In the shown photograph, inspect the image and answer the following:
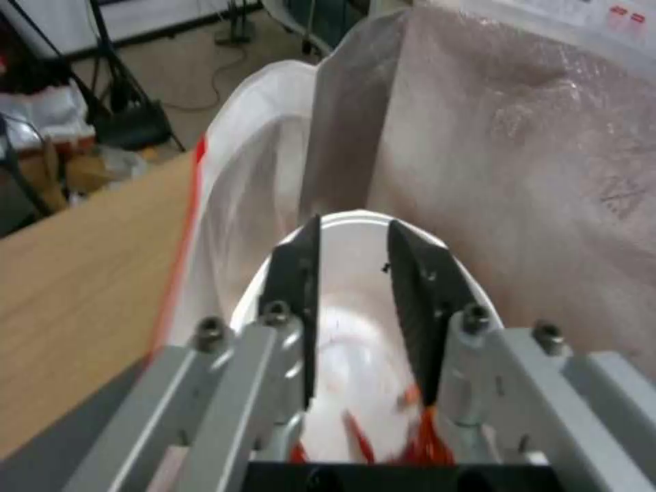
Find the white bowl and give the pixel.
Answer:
(356, 342)

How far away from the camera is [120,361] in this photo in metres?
0.40

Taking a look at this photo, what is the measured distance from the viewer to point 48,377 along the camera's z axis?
380 millimetres

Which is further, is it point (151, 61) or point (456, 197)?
point (151, 61)

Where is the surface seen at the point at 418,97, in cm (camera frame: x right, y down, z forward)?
(7.7, -9.6, 28.0)

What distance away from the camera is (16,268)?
0.45 meters

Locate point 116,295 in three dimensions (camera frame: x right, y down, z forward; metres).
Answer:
(-0.285, 0.048, 0.444)

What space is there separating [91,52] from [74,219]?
2288 millimetres

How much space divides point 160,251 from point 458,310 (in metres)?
0.49

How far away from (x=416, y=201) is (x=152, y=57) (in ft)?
8.64

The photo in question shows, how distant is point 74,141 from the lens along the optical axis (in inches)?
56.59

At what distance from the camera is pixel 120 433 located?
0.06m

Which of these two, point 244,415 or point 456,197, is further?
point 456,197

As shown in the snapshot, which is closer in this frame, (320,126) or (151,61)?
(320,126)

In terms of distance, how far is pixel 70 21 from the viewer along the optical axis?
2.07 m

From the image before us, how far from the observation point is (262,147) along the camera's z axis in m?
0.24

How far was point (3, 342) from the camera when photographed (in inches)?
15.60

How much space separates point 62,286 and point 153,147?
62.21 inches
